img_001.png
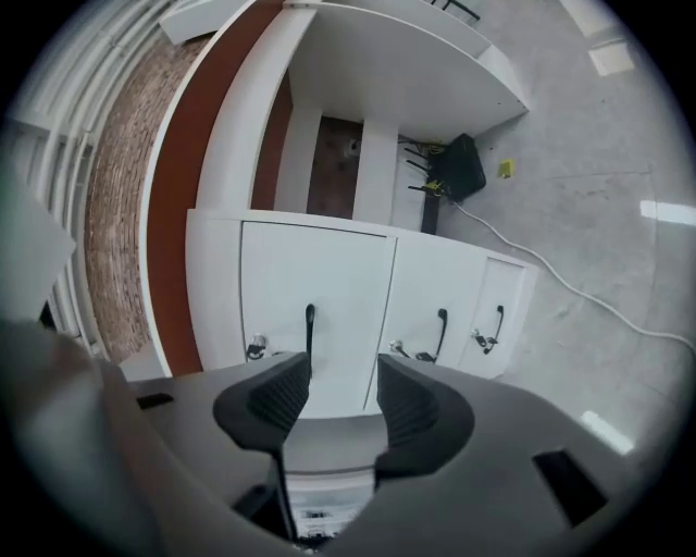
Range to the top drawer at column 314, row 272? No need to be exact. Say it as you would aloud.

Nineteen centimetres

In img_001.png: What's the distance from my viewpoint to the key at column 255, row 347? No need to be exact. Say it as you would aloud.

Eighteen centimetres

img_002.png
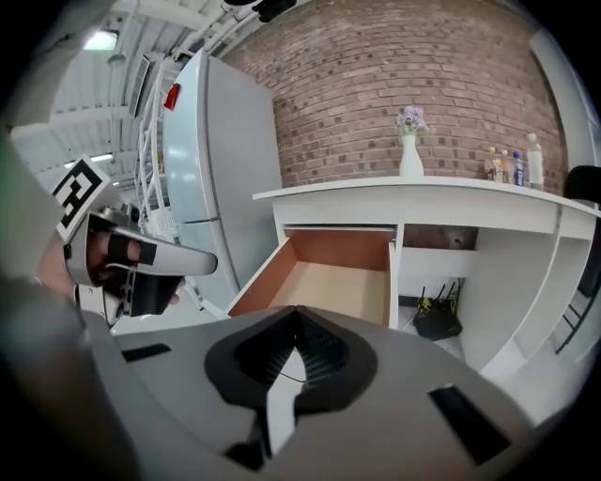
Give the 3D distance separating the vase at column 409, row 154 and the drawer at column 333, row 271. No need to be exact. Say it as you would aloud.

Fifty-seven centimetres

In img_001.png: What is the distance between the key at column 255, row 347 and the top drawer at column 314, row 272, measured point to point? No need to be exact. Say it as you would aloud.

Twelve centimetres

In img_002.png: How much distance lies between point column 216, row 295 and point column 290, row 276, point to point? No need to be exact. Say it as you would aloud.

Fifty-nine centimetres

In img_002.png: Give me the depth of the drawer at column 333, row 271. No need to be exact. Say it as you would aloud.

Forty centimetres

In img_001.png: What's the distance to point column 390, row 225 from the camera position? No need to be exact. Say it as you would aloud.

Sixty-nine centimetres

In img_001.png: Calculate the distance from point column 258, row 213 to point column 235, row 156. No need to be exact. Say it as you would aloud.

Eight centimetres

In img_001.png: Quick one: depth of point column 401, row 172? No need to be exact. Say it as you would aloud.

Sixty-five centimetres

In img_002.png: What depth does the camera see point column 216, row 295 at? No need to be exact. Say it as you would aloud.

Seventy-three centimetres

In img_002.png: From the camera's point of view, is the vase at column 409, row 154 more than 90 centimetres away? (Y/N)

N

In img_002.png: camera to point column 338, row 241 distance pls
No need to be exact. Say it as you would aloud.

Thirty-six centimetres

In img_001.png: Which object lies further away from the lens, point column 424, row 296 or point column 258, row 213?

Point column 424, row 296

